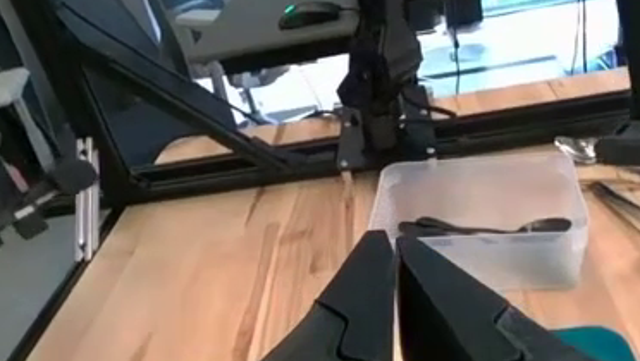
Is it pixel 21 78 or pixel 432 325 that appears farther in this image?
pixel 21 78

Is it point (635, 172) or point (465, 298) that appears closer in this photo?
point (465, 298)

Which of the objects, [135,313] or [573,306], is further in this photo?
[135,313]

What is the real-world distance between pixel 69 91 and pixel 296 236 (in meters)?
0.325

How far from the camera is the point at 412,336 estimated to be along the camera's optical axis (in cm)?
8.7

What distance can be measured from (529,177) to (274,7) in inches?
34.24

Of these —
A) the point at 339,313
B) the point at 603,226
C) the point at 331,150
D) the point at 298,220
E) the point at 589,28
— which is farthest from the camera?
the point at 589,28

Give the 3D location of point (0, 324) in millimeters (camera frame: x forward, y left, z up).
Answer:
(1996, 1097, -494)

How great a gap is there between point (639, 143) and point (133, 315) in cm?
48.0

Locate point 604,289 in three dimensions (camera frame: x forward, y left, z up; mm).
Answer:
(458, -240, -92)

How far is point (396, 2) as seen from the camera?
59.9 cm

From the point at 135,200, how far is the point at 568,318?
1.825 ft

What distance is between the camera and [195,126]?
0.695 metres

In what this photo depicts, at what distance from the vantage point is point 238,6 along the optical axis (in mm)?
1356

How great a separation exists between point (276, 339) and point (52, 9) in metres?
0.439

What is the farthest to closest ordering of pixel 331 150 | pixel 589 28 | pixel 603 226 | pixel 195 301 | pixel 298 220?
pixel 589 28 → pixel 331 150 → pixel 298 220 → pixel 195 301 → pixel 603 226

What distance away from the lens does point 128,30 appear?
6.784ft

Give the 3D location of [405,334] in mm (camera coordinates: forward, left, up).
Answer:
(90, -14, -25)

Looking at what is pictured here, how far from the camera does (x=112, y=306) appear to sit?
1.941 feet

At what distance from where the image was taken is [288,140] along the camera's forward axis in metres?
0.810

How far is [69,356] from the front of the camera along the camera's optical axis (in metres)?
0.541

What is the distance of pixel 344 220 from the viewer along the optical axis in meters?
0.628

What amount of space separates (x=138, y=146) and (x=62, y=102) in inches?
5.42
